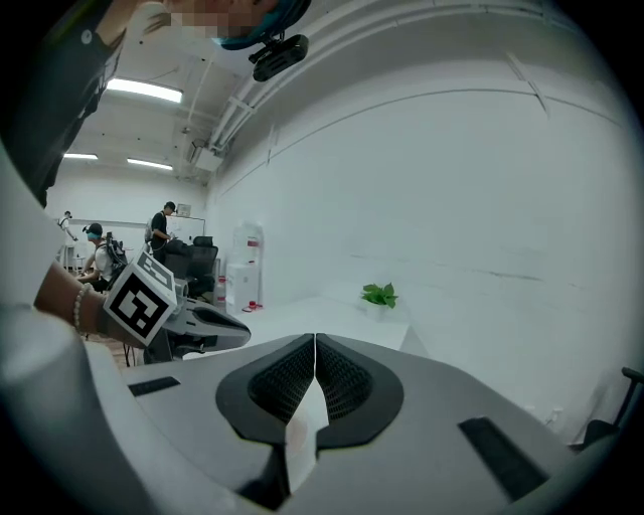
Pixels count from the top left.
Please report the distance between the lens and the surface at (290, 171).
About 133.5 centimetres.
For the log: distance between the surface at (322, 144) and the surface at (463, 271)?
About 130.4 centimetres.
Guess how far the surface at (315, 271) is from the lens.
About 109.9 centimetres.
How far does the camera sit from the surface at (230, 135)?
About 175.7 centimetres.
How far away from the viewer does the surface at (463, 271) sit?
About 53.5 centimetres.
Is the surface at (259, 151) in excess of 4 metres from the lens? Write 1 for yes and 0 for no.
0
